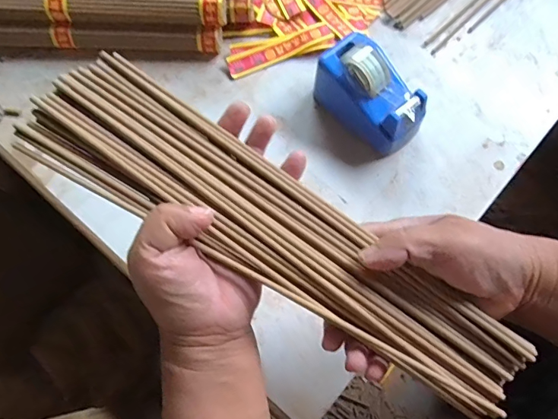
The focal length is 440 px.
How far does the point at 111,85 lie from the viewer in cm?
27.5

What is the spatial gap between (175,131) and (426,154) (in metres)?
0.243

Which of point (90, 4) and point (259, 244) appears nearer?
point (259, 244)

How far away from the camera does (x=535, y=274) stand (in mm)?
256

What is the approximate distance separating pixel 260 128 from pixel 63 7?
28.0 cm

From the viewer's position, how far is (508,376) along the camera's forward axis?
25.8 centimetres

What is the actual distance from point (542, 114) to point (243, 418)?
0.381 m

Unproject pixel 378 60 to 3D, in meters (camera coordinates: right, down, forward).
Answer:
(0.083, -0.124, 0.377)

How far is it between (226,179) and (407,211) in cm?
19.0

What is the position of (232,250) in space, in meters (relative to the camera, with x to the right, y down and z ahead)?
(-0.027, 0.024, 0.253)

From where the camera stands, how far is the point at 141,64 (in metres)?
0.456

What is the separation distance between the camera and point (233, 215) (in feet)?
0.849

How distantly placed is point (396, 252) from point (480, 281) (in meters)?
0.051

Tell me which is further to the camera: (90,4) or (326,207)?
(90,4)

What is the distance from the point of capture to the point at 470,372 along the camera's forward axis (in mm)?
258

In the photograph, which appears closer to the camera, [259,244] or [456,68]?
[259,244]

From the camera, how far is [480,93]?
1.406ft

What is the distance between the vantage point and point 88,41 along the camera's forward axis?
448mm

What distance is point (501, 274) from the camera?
0.806 ft

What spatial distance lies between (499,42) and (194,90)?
30.5cm

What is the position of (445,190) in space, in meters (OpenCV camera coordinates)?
(0.150, -0.017, 0.396)
